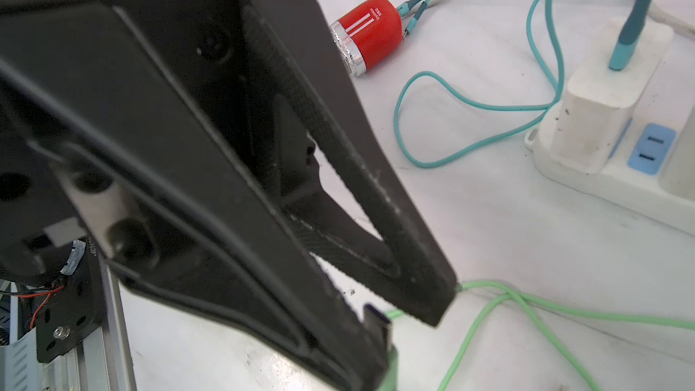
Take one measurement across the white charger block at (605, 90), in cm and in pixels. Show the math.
Physical span ≈ 3.3 cm
Endpoints: (573, 73), (635, 106)
Apparent span = √((635 - 573)² + (106 - 73)²) = 70 px
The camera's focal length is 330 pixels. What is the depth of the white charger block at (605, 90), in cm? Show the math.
Depth = focal length · physical span / apparent span = 330 · 3.3 / 70 = 15.6 cm
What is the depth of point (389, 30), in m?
0.322
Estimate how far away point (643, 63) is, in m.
0.164
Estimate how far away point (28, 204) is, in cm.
7.7
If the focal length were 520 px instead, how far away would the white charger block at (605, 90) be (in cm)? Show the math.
Depth = focal length · physical span / apparent span = 520 · 3.3 / 70 = 24.5 cm
